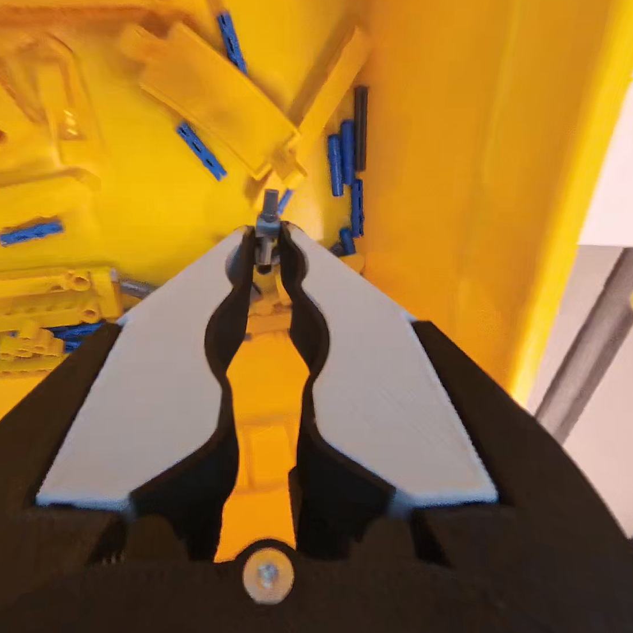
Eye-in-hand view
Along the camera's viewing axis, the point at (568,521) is 6.7 cm out.
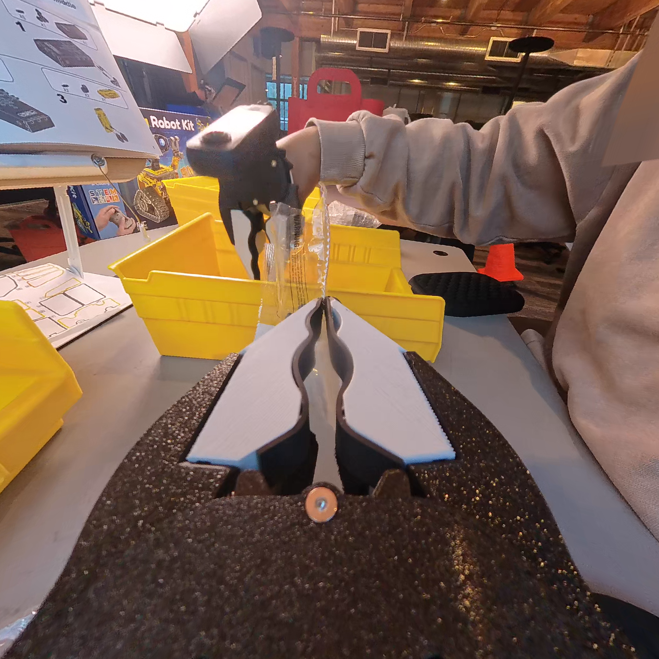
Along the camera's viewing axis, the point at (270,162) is 28.1 cm out.
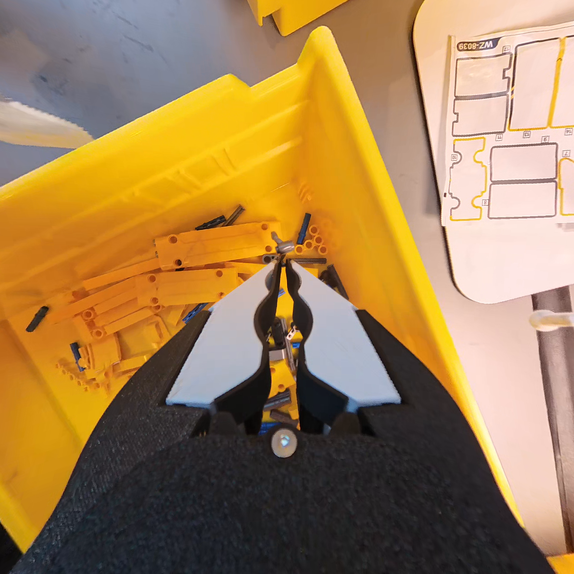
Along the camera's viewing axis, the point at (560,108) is 16.2 cm out.
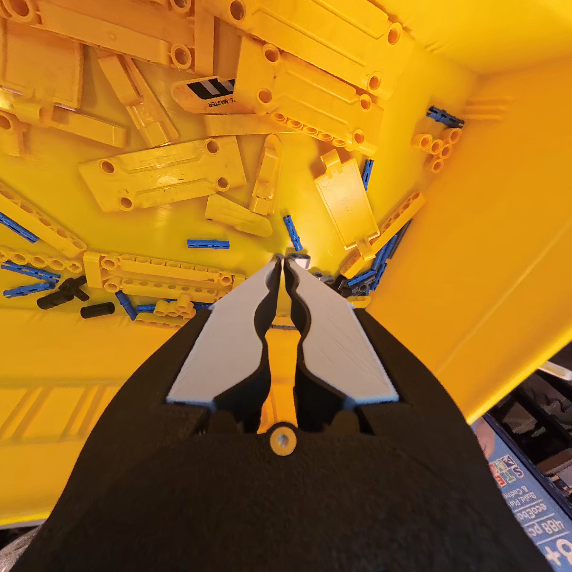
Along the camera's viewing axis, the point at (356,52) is 10.3 cm out.
